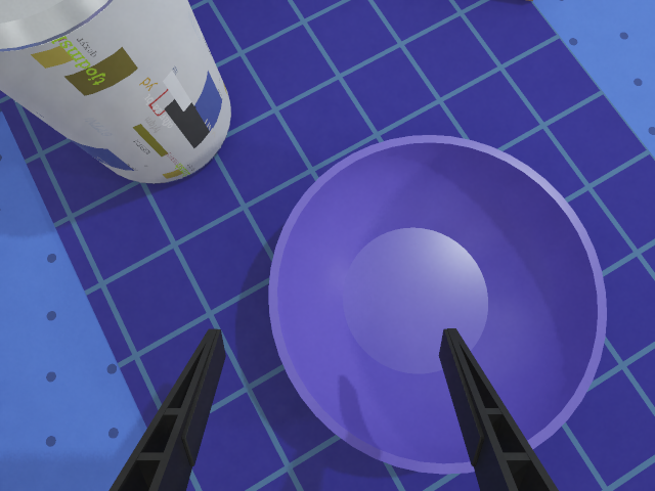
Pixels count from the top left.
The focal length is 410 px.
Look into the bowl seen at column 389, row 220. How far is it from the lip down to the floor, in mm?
40 mm
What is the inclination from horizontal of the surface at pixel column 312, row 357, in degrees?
58°
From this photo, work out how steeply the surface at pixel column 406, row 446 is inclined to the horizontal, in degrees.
72°
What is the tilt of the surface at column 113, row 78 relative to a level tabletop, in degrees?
90°
